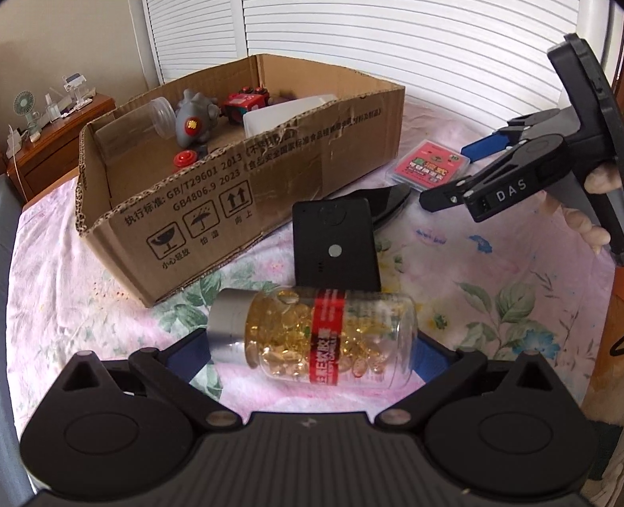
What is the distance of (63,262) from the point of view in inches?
7.96

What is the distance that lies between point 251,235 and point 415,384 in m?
0.14

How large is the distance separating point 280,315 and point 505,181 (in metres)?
0.15

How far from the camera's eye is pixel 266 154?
0.17 m

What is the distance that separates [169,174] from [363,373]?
0.779 ft

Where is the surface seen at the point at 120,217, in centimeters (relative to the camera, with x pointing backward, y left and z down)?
(-12.3, 9.4, -1.9)

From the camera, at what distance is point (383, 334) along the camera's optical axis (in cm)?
11.8

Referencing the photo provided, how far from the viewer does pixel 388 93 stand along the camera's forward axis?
198 mm

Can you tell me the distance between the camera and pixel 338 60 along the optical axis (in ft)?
1.75

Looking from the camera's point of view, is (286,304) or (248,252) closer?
(286,304)

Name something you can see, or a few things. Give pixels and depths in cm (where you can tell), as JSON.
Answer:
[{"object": "clear jar", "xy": [153, 118]}, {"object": "card case", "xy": [429, 169], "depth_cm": 24.4}, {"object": "open cardboard box", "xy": [240, 185], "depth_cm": 16.7}]

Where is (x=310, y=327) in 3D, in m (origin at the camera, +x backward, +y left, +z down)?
(-0.119, 0.001, 0.031)

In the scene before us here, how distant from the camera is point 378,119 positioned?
8.21 inches

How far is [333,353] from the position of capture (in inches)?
4.58

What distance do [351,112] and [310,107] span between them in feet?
0.17

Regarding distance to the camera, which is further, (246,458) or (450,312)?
(450,312)

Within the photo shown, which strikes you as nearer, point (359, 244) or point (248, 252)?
point (359, 244)

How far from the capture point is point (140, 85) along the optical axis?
3.625ft
